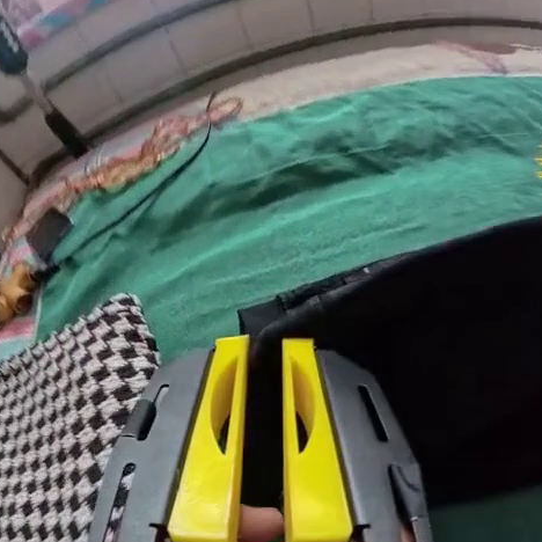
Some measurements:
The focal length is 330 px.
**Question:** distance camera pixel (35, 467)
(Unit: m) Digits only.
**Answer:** 0.305

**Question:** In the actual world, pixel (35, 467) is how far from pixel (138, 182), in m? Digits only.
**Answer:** 0.605

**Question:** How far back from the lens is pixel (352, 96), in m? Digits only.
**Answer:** 0.694

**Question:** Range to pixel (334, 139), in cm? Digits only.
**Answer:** 61.3

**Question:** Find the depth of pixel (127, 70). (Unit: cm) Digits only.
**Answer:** 129.4

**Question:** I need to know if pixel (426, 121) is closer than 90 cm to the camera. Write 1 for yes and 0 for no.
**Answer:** 1

